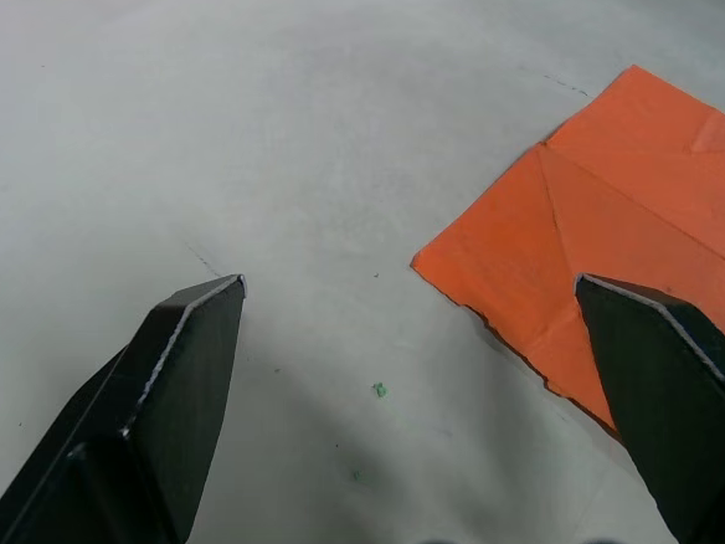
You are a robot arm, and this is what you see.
Prompt: How far into the scene is the surface at (x=112, y=189), counting from the camera?
Response: It's about 0.155 metres away.

Prompt: Quick one: depth of the surface at (x=339, y=206)?
Response: Depth: 0.153 metres.

Prompt: Is the surface at (x=507, y=385) nearer than 0.09 metres to the camera or not?
Response: no

Prompt: How far back from the lens is the surface at (x=303, y=353)?
Response: It's about 0.127 metres away.

Prompt: Is the surface at (x=271, y=332) less than 0.098 metres away from where the picture was taken?
Response: no

Prompt: Please report the distance between the lens and the surface at (x=459, y=255).
Response: That's 0.141 metres.

